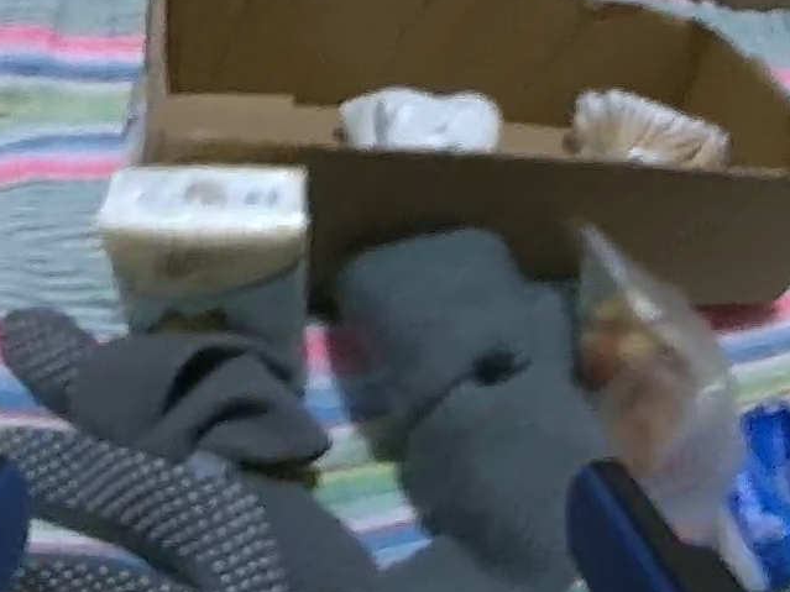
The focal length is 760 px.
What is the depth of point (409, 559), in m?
0.174
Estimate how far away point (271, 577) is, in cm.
15.3
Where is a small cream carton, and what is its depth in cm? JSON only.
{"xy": [205, 231], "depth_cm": 16.0}
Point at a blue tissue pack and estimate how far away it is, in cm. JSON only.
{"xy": [786, 491], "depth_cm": 19.7}
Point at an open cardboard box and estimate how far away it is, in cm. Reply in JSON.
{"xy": [669, 213], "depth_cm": 21.4}
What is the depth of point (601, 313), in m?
0.198
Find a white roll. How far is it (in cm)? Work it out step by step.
Pixel: (418, 116)
Opposite edges: (339, 118), (501, 121)
Span in the image = sqrt((501 - 339)^2 + (121 - 118)^2) = 162 px
Physical span: about 6.0 cm
Depth = focal length * physical span / span in the image = 760 * 6.0 / 162 = 28.1 cm
